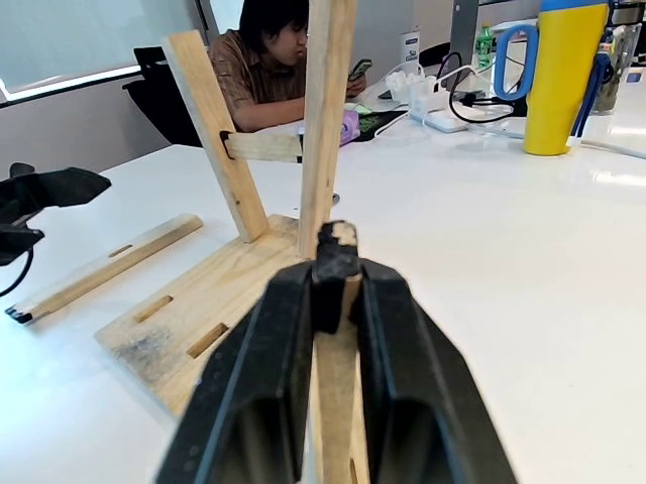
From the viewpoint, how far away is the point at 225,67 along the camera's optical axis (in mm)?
1006

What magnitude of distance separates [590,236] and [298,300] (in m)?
0.36

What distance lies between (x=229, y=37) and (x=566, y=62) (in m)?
1.02

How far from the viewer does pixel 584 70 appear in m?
0.41

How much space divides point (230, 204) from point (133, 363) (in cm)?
18.7

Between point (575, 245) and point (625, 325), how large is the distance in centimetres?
10.3

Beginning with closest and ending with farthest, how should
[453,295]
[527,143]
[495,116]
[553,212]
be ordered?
1. [453,295]
2. [553,212]
3. [527,143]
4. [495,116]

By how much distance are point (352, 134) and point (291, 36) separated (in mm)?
522

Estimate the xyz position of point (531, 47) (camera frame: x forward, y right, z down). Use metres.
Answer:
(0.431, 0.289, -0.297)

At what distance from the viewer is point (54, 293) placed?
35.0cm

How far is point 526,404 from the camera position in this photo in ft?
0.63

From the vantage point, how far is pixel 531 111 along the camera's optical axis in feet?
1.57

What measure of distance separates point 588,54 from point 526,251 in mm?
314

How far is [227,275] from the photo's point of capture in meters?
0.32

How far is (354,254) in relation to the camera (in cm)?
8.9

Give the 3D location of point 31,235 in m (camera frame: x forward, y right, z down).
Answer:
(0.192, -0.186, -0.014)

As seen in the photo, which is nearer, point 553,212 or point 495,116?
point 553,212

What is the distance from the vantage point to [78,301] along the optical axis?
0.36 meters

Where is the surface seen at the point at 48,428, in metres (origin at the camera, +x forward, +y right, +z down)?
(0.234, -0.216, 0.133)

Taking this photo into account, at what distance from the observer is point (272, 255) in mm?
338

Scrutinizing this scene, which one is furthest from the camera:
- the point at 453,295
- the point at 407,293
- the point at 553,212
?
the point at 553,212

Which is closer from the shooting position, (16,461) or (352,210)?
(16,461)

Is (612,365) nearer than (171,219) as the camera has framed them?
Yes
